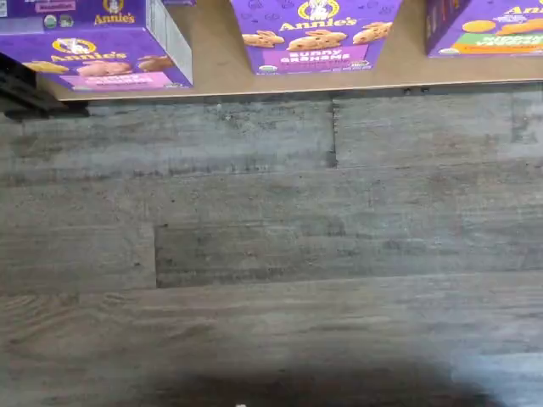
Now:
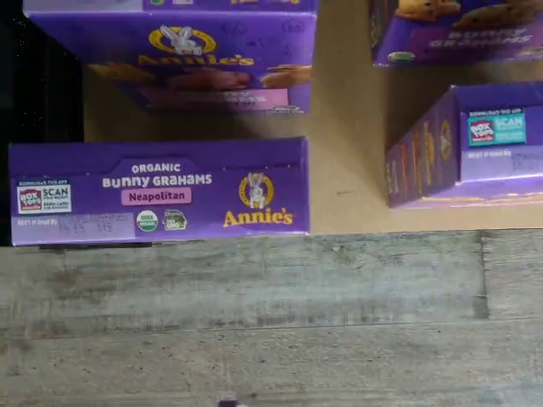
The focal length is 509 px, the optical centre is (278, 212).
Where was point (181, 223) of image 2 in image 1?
[68, 22]
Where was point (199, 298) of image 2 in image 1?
[125, 156]
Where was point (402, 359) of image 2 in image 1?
[274, 197]
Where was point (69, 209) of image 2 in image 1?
out of view
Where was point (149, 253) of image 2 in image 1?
[87, 122]
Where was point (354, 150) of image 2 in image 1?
[228, 32]
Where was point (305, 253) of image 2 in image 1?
[204, 121]
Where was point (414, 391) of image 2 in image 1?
[282, 219]
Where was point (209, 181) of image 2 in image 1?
out of view
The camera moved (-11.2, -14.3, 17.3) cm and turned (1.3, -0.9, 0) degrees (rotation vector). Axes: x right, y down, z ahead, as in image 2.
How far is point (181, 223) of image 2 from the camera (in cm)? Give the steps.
Match in image 1: (68, 22)
Lens distortion: small
Without the rotation = (68, 22) rotated by (-1.3, 0.9, 0) degrees = (79, 36)
Disparity in y = 36 - 223 = -187 px
Pixels from centre = 36 - 212 = -176 px
Depth = (focal length * move down - pixels from centre * move ahead) / disparity = (509 * (-14.3) - (-176) * 17.3) / (-187) = (-7278.7 - (-3044.8)) / (-187) = -4233.9 / (-187) = 22.6 cm
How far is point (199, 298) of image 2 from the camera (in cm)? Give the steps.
Match in image 1: (125, 156)
Lens distortion: small
Without the rotation = (125, 156) rotated by (-1.3, 0.9, 0) degrees = (134, 168)
Disparity in y = 168 - 298 = -130 px
Pixels from centre = 168 - 212 = -44 px
Depth = (focal length * move down - pixels from centre * move ahead) / disparity = (509 * (-14.3) - (-44) * 17.3) / (-130) = (-7278.7 - (-761.2)) / (-130) = -6517.5 / (-130) = 50.1 cm
